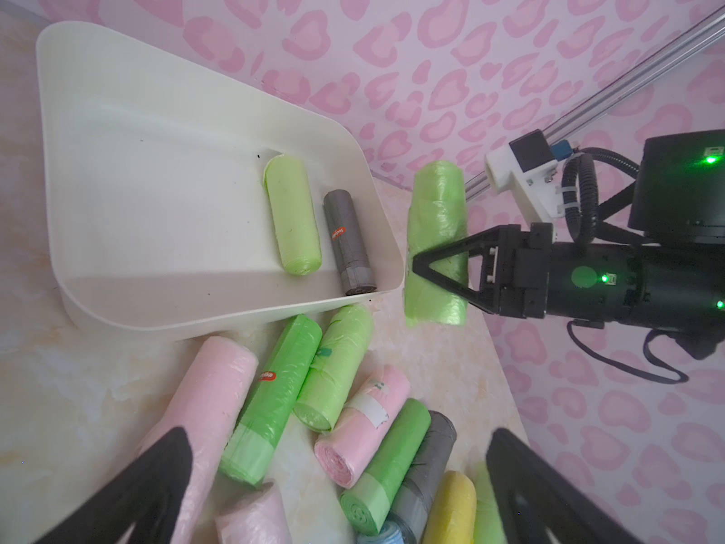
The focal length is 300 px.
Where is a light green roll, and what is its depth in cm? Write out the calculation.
Position in the image: (286, 180)
Edge pixels: (279, 155), (307, 274)
Span in pixels = √((307 - 279)² + (274 - 155)²) = 122 px
Real span ≈ 14.8 cm
Depth = focal length · real span / span in pixels = 300 · 14.8 / 122 = 36.4 cm
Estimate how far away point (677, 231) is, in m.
0.179
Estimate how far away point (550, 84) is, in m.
0.568
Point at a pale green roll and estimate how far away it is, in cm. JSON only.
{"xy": [437, 212], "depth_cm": 25.7}
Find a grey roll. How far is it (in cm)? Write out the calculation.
Position in the image: (352, 261)
Edge pixels: (332, 191), (361, 293)
Span in pixels = √((361 - 332)² + (293 - 191)²) = 106 px
Real span ≈ 14.7 cm
Depth = focal length · real span / span in pixels = 300 · 14.7 / 106 = 41.6 cm
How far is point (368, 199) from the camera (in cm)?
45.3
